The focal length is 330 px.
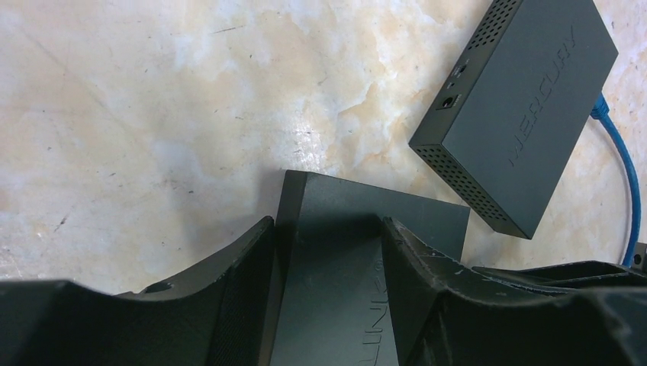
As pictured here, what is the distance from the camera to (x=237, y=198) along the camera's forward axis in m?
0.146

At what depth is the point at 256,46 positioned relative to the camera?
0.476ft

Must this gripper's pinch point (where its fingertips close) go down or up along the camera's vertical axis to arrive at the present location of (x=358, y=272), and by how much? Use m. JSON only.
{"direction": "down", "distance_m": 0.021}

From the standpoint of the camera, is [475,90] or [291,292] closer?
[291,292]

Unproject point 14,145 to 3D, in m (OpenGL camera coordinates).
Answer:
(-0.107, 0.013, -0.111)

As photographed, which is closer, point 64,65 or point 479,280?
point 479,280

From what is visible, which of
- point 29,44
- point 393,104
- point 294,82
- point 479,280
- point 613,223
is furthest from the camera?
point 613,223

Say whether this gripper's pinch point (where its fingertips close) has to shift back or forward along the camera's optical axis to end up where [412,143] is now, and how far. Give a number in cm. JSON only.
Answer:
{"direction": "forward", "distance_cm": 3.6}

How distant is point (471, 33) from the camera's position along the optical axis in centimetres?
20.4

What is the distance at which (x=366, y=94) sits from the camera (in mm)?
172

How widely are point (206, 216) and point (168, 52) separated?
6.8 centimetres

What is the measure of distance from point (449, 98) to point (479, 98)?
15 millimetres

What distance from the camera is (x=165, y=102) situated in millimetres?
131

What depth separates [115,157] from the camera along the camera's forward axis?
0.124 meters

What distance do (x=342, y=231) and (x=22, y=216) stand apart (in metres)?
0.117

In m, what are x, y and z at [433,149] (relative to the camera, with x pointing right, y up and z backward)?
(0.055, 0.018, -0.174)

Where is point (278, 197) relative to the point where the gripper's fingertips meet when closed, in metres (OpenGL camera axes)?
(-0.023, 0.012, -0.006)

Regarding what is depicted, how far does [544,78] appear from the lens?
0.658 ft

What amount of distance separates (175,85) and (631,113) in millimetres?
384

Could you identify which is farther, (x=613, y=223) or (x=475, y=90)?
(x=613, y=223)

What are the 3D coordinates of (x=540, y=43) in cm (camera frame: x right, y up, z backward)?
(12.8, 8.4, -19.6)

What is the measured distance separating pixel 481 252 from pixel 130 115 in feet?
0.710

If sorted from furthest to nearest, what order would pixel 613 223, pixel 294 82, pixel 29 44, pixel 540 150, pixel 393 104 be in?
1. pixel 613 223
2. pixel 540 150
3. pixel 393 104
4. pixel 294 82
5. pixel 29 44

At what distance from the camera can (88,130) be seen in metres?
0.120

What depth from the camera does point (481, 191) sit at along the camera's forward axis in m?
0.185

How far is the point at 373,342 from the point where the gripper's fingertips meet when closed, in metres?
0.060

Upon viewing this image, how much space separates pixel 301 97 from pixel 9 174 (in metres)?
0.113
